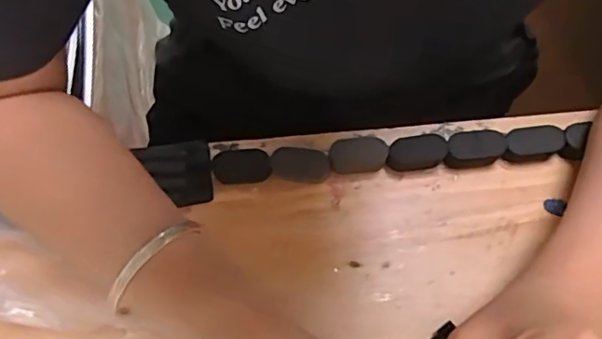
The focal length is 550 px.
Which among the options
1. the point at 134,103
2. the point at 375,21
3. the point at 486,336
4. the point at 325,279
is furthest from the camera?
the point at 134,103

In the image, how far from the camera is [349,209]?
353mm

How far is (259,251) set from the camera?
1.140ft

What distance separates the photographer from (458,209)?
1.160ft

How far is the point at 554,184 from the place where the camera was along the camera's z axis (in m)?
0.36

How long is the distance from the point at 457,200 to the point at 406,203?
0.108ft

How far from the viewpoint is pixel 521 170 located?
1.184 feet

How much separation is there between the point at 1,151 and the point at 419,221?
250mm

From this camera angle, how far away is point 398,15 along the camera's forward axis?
46.3cm

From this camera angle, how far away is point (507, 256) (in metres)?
0.34

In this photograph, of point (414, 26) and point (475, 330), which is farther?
point (414, 26)

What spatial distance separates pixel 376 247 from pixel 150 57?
719 mm

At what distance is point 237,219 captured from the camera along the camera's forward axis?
1.158 feet

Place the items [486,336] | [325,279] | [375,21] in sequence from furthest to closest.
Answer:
[375,21] > [325,279] > [486,336]

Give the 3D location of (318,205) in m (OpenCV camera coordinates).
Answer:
(0.011, 0.023, 0.356)

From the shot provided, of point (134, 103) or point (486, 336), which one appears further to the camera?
point (134, 103)

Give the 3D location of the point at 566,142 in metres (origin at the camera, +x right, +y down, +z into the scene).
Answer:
(0.169, -0.018, 0.348)

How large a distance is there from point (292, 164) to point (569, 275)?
0.555 ft

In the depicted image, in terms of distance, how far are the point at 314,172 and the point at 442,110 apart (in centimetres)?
17.9

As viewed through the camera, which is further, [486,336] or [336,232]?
[336,232]

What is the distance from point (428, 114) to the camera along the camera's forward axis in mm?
471

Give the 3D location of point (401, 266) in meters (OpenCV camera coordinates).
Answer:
(0.063, 0.061, 0.341)

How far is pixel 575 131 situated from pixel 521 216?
64 millimetres
